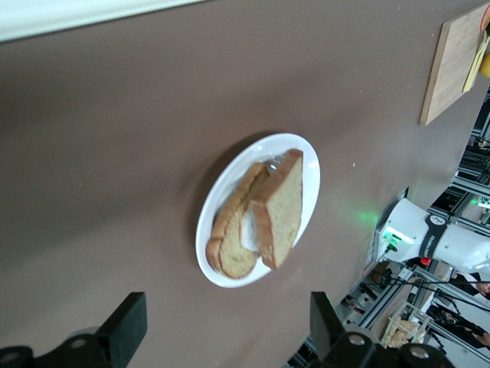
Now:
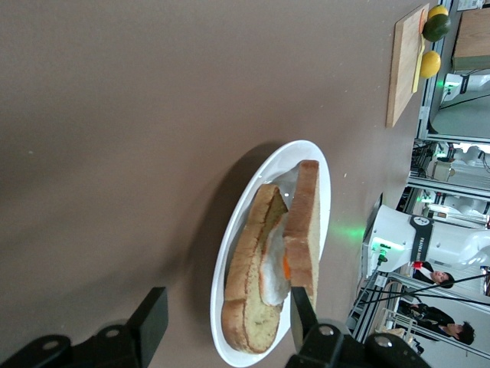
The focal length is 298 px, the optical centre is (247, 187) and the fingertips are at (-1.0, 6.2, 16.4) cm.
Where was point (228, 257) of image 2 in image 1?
[219, 209]
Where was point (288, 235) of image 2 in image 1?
[253, 200]
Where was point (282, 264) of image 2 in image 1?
[255, 220]
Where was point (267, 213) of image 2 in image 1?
[253, 183]
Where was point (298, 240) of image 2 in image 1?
[259, 204]
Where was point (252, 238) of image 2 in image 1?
[238, 198]
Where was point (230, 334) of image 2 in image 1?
[210, 258]
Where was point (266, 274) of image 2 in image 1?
[244, 226]
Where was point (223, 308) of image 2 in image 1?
[209, 241]
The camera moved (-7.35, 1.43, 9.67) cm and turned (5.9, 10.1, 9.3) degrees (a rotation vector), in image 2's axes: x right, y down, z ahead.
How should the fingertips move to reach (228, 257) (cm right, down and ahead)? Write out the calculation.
Same point in image 1: (219, 209)
Lens distortion: small
Without the rotation = (219, 209) rotated by (-5.9, -10.1, -9.3) degrees = (171, 250)
Disparity in x = 171 - 228 = -57 px
Pixels from centre = 171 - 247 = -76 px
Depth = (focal length × move right - pixels from centre × move ahead) / disparity = (298 × (-7.35) - (-76) × 9.67) / (-57) = (-2190.3 - (-734.92)) / (-57) = -1455.38 / (-57) = 25.5 cm
Right of the camera = (x - centre x) × depth / focal length = (228 - 247) × 25.5 / 298 = -1.6 cm
Down from the camera = (y - centre y) × depth / focal length = (257 - 187) × 25.5 / 298 = 6.0 cm
Offset = (right, down, depth) - fingertips = (-1.6, 6.0, 25.5) - (-1.0, 6.2, 16.4) = (-0.6, -0.2, 9.1) cm
Would closing now pinch that exact spot? no
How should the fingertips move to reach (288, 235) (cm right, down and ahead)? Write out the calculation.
Same point in image 1: (253, 200)
Lens distortion: small
Without the rotation = (253, 200) rotated by (-5.9, -10.1, -9.3) degrees = (205, 234)
Disparity in x = 205 - 288 = -83 px
Pixels from centre = 205 - 247 = -42 px
Depth = (focal length × move right - pixels from centre × move ahead) / disparity = (298 × (-7.35) - (-42) × 9.67) / (-83) = (-2190.3 - (-406.14)) / (-83) = -1784.16 / (-83) = 21.5 cm
Right of the camera = (x - centre x) × depth / focal length = (288 - 247) × 21.5 / 298 = 3.0 cm
Down from the camera = (y - centre y) × depth / focal length = (235 - 187) × 21.5 / 298 = 3.5 cm
Offset = (right, down, depth) - fingertips = (3.0, 3.5, 21.5) - (-1.0, 6.2, 16.4) = (4.0, -2.7, 5.1) cm
Would closing now pinch that exact spot? no
